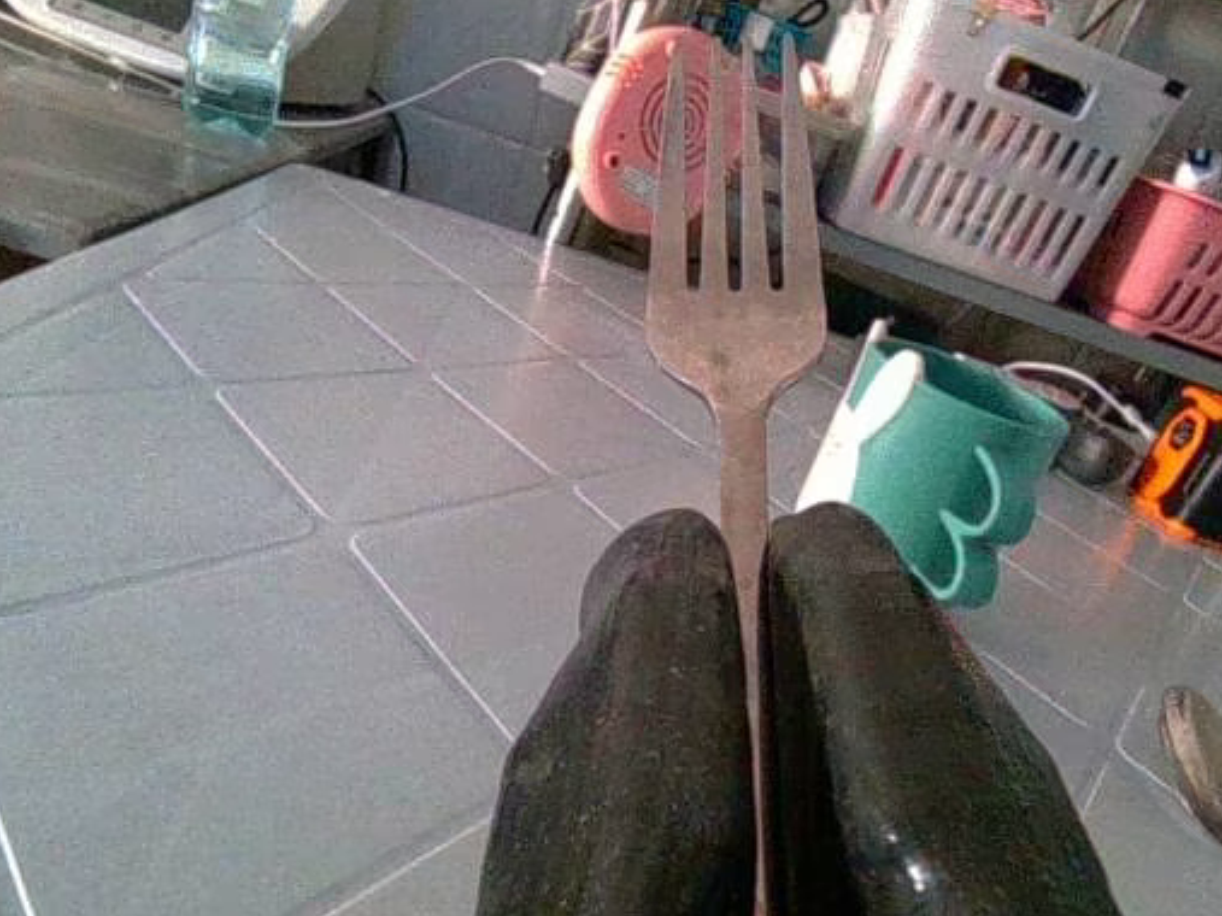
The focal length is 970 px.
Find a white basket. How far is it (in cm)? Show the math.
Location: (994, 157)
Edges: (874, 100), (1120, 198)
Size in pixels = sqrt((1120 - 874)**2 + (198 - 100)**2) = 265 px
Physical size ~ 22.5 cm
Distance from the camera = focal length * physical size / size in pixels = 970 * 22.5 / 265 = 82.4 cm
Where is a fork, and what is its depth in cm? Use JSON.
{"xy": [743, 341], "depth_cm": 12.8}
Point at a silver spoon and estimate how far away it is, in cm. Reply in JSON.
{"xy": [1218, 779], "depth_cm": 33.2}
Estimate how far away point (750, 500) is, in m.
0.108
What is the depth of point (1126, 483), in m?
0.718
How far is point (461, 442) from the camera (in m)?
0.400
